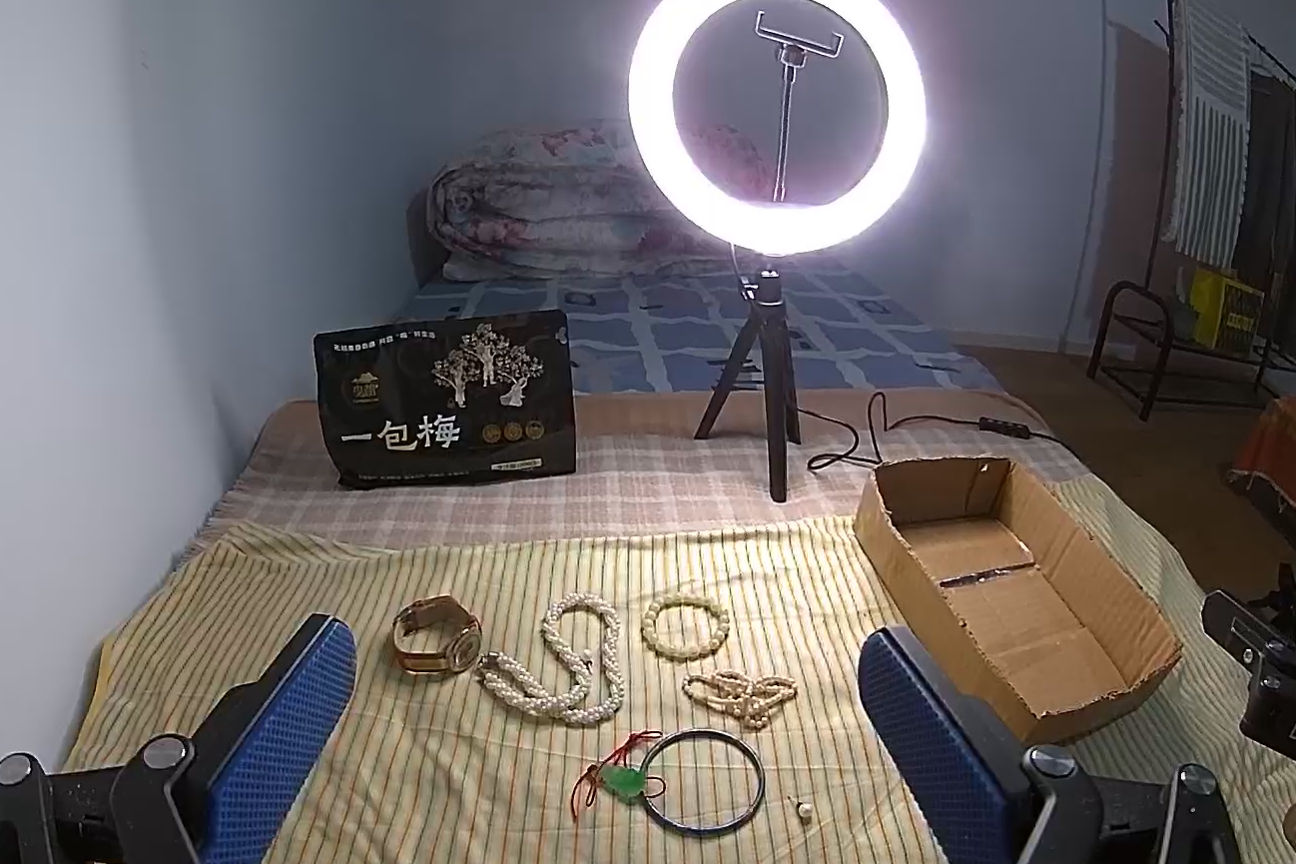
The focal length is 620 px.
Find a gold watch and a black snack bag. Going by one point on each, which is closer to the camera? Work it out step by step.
Gold watch: at (437, 611), depth ~ 40.6 cm
Black snack bag: at (471, 400), depth ~ 54.5 cm
Comparison: 40.6 < 54.5
Answer: gold watch
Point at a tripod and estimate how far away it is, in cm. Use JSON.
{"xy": [765, 327], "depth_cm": 52.5}
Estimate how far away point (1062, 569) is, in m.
0.39
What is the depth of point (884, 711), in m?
0.09
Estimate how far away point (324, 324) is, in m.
0.79
